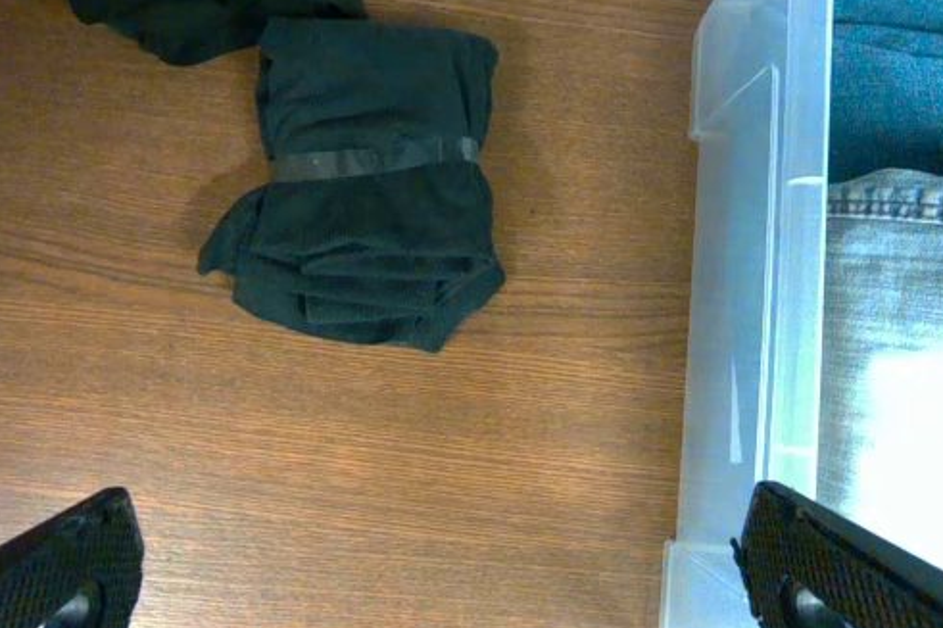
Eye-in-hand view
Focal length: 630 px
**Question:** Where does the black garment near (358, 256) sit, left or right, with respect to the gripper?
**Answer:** left

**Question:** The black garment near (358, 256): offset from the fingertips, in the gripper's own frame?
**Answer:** 4.0 cm left / 3.5 cm down / 19.2 cm forward

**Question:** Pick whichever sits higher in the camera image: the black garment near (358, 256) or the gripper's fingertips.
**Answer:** the black garment near (358, 256)

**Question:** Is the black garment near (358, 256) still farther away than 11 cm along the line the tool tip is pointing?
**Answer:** yes

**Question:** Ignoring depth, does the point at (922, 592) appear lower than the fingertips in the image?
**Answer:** yes

